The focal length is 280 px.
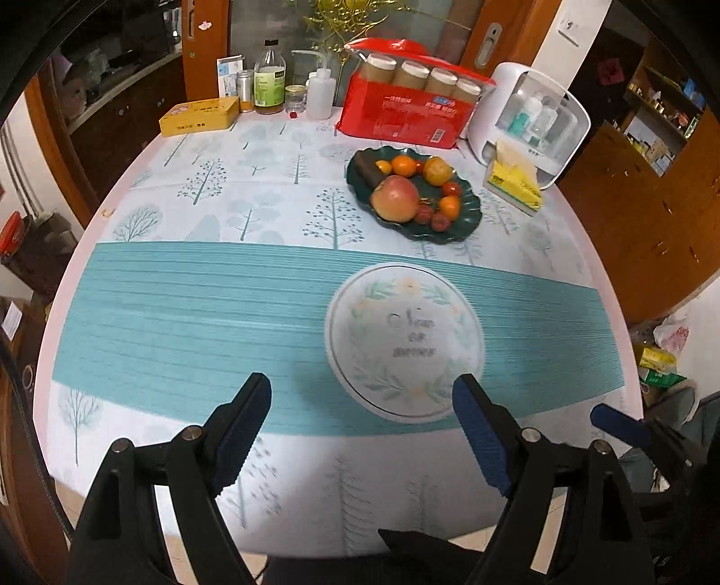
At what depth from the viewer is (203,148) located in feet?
1.413

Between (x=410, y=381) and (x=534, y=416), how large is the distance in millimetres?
195

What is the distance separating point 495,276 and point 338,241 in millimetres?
249

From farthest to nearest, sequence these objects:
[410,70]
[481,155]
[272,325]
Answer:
[481,155]
[410,70]
[272,325]

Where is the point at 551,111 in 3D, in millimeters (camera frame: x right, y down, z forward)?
(508, -510, 454)

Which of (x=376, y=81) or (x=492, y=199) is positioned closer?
(x=376, y=81)

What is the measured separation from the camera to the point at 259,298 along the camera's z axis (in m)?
0.308

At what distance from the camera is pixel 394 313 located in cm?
33.2

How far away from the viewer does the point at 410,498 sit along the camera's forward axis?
0.766ft

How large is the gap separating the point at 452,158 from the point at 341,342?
20.48 inches

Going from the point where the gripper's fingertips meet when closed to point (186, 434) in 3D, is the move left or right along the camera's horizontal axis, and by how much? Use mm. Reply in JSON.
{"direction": "left", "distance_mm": 54}

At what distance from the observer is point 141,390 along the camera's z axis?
22.6 centimetres

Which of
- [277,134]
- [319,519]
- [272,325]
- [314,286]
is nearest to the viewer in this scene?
[319,519]

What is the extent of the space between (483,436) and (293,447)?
216 mm

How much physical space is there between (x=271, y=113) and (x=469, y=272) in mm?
573

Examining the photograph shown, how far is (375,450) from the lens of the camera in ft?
0.834

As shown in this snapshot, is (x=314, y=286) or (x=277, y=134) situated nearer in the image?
(x=314, y=286)

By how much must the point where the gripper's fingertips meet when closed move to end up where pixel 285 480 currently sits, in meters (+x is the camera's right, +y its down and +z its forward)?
(-0.071, 0.135, 0.092)

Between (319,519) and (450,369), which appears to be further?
(450,369)

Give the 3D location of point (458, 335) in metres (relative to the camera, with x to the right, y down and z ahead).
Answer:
(0.127, 0.039, 0.335)

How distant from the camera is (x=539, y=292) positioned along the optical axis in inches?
16.03

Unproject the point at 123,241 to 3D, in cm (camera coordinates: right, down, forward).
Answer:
(-36.0, -9.8, 30.3)

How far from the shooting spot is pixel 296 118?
53.0 centimetres

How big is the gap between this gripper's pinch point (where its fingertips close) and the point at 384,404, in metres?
0.167

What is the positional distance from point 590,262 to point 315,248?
2.153 feet

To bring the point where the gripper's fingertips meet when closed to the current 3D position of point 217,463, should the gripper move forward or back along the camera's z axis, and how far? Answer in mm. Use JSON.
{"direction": "back", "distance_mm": 68}

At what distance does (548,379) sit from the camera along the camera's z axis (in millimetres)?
329
